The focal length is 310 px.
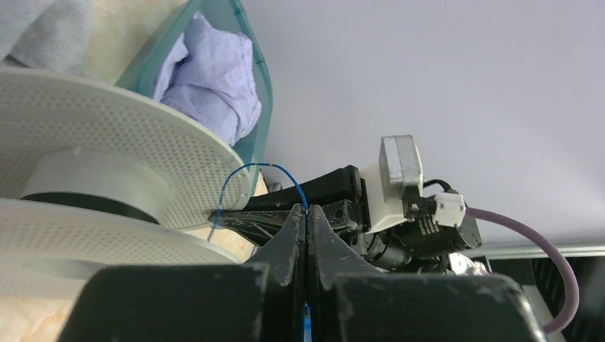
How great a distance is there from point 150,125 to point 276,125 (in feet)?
1.987

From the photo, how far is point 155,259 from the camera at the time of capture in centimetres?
16.3

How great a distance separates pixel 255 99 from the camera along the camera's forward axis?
19.91 inches

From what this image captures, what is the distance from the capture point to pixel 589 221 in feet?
2.577

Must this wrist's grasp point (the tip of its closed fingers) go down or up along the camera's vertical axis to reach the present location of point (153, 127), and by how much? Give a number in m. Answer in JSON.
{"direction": "up", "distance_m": 0.043}

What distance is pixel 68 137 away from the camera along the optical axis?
0.535 ft

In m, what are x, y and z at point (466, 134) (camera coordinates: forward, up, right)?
(0.703, 0.084, 0.366)

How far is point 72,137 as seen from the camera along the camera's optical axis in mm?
163

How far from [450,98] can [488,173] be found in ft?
0.743

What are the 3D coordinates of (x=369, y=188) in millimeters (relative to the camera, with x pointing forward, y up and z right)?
(265, -15, 53)

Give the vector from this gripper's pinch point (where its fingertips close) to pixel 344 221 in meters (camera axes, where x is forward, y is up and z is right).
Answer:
(0.090, -0.020, 0.029)

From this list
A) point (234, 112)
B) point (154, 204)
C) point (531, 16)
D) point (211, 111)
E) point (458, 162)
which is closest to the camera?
point (154, 204)

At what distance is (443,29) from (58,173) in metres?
0.649

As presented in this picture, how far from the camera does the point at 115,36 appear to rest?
0.363 meters

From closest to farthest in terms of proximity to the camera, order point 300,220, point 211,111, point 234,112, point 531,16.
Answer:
point 300,220, point 211,111, point 234,112, point 531,16

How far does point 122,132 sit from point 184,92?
26.5 cm

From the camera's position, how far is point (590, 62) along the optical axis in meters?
0.587

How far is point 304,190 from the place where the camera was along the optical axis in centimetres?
27.0

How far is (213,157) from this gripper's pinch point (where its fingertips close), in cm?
7.5

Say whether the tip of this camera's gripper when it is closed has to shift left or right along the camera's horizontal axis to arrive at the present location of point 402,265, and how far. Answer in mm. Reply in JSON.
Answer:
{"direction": "right", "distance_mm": 101}

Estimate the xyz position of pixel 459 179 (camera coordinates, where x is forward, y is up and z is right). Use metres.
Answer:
(0.772, -0.022, 0.383)

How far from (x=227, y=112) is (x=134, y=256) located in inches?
11.96

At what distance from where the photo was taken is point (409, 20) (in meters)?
0.594

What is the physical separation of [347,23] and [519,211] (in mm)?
650

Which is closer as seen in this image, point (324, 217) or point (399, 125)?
point (324, 217)

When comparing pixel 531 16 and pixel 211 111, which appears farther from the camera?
pixel 531 16

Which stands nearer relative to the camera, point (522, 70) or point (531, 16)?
point (531, 16)
